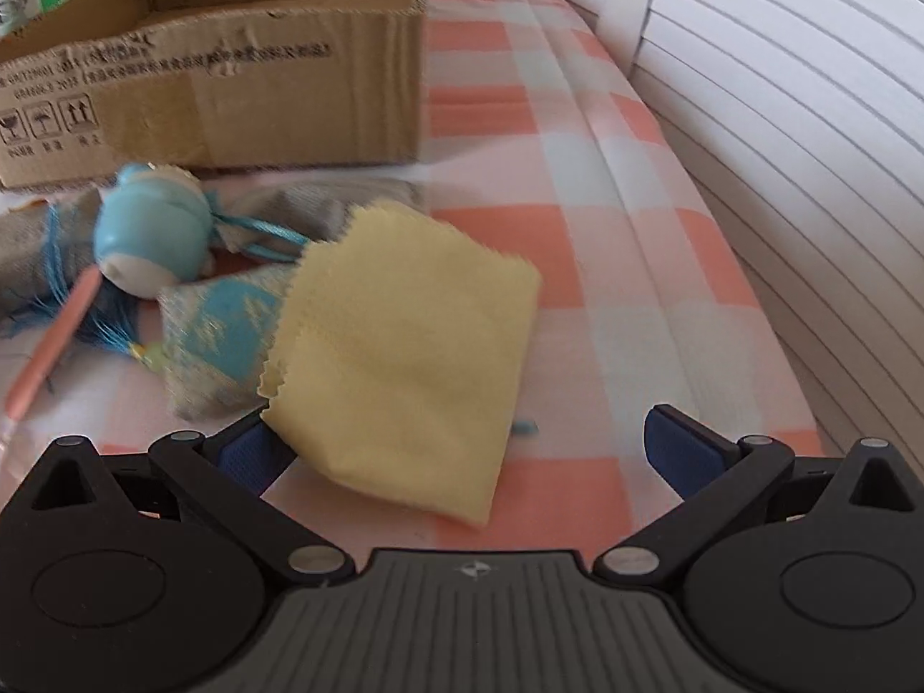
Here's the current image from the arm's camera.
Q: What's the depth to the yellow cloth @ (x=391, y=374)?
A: It's about 141 millimetres away.
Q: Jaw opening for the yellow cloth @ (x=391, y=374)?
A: 71 millimetres or so.
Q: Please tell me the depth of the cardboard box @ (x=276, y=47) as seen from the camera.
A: 183 millimetres or so.
